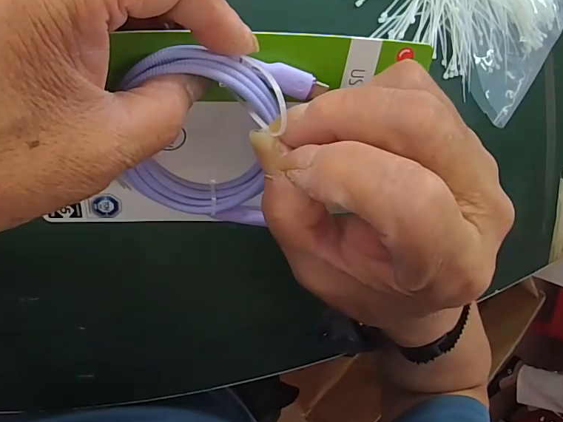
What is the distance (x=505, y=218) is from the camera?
14.7 cm

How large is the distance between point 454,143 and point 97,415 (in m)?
0.29

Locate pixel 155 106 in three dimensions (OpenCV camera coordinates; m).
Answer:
(-0.040, -0.033, 0.139)

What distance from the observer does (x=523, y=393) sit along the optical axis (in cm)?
178.5

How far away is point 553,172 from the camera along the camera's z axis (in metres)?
0.47

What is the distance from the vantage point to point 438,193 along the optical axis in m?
0.12

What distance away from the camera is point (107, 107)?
126 millimetres

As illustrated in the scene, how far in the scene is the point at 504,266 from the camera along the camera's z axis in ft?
1.59

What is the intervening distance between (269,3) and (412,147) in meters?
0.20

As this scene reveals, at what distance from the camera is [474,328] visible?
1.099 feet

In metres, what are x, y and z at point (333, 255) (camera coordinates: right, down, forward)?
(0.019, 0.016, 0.165)

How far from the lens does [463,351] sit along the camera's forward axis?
0.33 m

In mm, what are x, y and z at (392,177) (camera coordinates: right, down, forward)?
(29, -8, 118)

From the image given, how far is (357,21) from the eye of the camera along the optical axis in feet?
1.03
